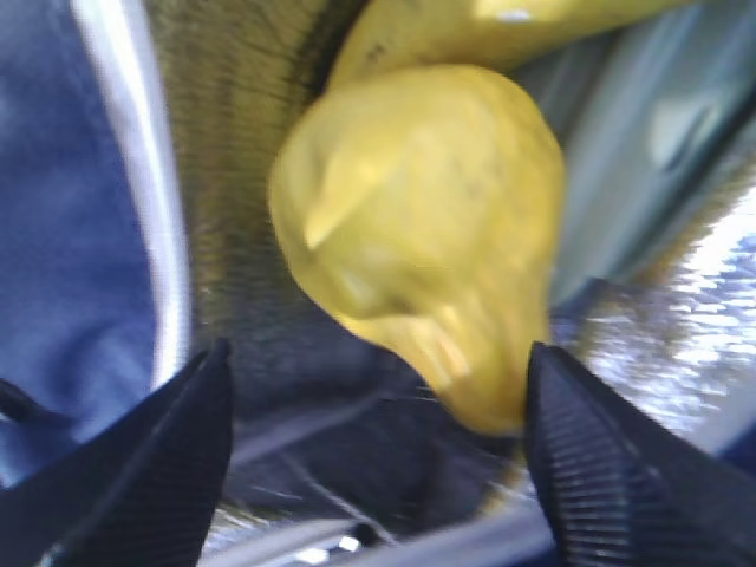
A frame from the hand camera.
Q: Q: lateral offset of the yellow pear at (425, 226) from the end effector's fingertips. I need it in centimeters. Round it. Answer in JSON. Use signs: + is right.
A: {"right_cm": 1}
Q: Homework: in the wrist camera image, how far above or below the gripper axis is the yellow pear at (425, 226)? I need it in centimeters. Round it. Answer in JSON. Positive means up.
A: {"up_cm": 3}
